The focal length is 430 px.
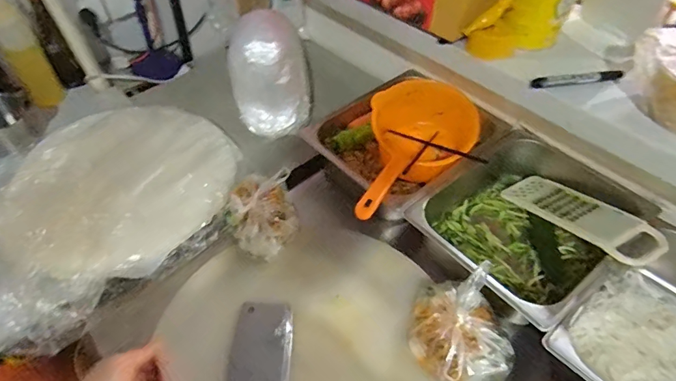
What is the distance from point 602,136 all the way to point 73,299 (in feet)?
2.747

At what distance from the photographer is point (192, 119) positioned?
92.2 centimetres

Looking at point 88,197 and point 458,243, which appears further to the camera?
point 458,243

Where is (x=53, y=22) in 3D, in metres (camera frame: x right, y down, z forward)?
(-0.648, -0.382, 0.951)

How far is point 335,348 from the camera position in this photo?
0.649m

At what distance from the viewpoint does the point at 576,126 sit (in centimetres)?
68.3

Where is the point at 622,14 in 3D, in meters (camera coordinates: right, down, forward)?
(0.479, -0.298, 0.770)

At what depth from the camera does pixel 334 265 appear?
2.404 ft

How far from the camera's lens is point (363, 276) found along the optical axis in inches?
28.22

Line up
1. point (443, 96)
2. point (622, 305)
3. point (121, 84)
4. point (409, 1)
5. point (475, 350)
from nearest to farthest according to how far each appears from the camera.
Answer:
point (475, 350) → point (622, 305) → point (409, 1) → point (443, 96) → point (121, 84)

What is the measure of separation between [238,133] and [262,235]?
0.968 ft

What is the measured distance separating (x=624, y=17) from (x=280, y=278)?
728 millimetres

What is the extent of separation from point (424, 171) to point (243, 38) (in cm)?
42.0

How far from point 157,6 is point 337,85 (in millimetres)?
498

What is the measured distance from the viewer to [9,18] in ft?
2.897

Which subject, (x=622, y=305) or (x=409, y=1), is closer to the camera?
(x=622, y=305)

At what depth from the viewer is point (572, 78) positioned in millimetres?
685

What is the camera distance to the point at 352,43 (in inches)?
44.45

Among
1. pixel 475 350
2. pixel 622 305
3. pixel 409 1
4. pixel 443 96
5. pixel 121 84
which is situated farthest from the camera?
pixel 121 84

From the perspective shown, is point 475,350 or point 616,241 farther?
point 616,241

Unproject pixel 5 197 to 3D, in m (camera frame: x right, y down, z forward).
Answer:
(-0.520, 0.011, 0.646)

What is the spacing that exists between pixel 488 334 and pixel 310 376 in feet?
0.840

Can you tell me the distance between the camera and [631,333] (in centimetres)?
63.6
